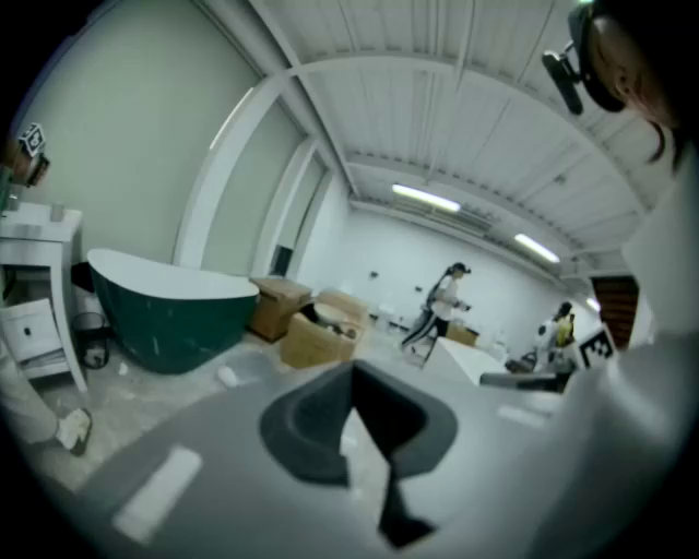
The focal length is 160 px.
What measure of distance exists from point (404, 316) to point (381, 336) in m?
1.06

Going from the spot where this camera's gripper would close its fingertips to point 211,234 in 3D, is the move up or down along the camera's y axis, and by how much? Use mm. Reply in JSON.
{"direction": "up", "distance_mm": 478}

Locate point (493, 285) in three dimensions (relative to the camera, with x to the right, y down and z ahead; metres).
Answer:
(3.433, 0.125, 3.246)

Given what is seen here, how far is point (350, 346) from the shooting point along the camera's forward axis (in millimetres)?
1176

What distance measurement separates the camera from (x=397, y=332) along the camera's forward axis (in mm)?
3205

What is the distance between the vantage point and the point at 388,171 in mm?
2347

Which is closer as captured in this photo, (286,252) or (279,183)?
(279,183)

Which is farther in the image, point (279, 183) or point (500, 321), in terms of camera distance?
point (500, 321)

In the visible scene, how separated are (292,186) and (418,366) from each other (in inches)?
116.96

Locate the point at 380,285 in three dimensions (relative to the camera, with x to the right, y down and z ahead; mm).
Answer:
(704, 121, 3783)

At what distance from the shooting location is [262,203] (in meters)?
1.69

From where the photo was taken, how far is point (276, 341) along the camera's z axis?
154.2 centimetres

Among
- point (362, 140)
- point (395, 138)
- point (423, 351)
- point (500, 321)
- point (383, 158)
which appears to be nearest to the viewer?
point (395, 138)

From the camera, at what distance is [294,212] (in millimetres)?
2325

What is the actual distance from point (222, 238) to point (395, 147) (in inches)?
99.38

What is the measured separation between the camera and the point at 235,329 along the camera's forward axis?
1.12 metres

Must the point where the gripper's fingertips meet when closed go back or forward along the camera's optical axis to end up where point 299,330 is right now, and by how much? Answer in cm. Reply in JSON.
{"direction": "forward", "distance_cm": 113.2}

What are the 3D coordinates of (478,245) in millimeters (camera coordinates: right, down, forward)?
(2893, -795, 3128)

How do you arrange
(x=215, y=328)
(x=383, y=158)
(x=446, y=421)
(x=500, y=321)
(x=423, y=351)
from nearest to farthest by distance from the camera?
(x=446, y=421) < (x=215, y=328) < (x=383, y=158) < (x=423, y=351) < (x=500, y=321)

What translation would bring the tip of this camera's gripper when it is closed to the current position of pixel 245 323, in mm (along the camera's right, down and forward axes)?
(-902, 317, 1136)

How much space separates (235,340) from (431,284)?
373.1 centimetres

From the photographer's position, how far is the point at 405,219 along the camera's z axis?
12.036 ft

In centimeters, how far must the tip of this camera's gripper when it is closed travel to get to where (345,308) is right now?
153.1

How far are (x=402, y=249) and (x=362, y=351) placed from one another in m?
2.52

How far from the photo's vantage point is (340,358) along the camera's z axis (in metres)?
1.19

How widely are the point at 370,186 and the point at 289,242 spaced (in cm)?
215.1

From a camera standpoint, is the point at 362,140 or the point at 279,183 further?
the point at 362,140
